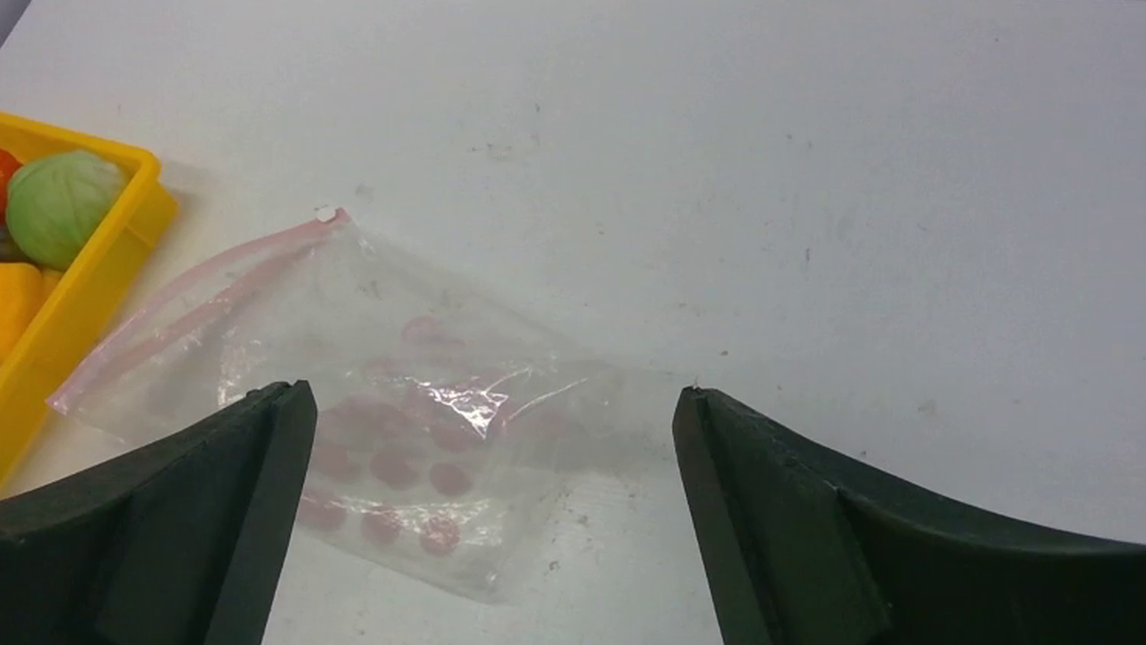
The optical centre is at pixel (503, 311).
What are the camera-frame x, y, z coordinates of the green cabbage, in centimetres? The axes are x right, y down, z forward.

[-34.0, -9.3, 50.9]

